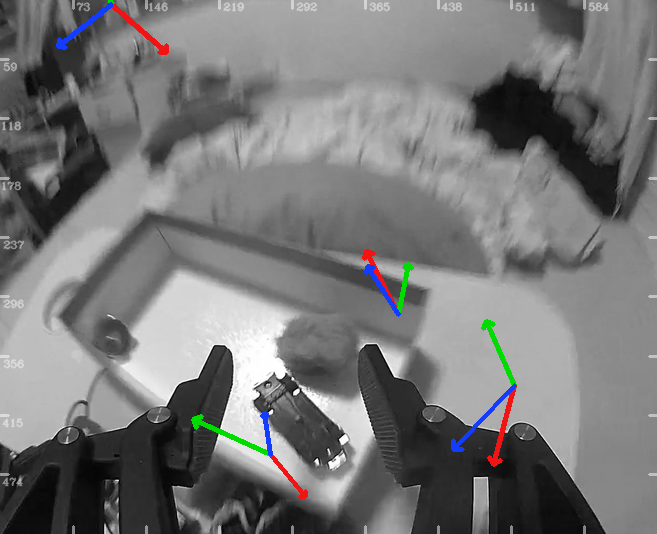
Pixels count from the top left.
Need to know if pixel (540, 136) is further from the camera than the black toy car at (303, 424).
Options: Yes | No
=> Yes
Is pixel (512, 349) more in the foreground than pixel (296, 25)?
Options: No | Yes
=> Yes
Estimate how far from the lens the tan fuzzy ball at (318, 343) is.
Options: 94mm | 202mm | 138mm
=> 202mm
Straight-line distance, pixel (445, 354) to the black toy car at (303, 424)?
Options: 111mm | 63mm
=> 111mm
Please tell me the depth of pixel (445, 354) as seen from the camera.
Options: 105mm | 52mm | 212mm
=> 212mm
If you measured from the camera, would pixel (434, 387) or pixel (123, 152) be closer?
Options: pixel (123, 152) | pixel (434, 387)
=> pixel (434, 387)
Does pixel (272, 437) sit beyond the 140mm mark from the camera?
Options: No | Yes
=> Yes
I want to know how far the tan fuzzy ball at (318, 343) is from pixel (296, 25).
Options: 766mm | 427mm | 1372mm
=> 1372mm
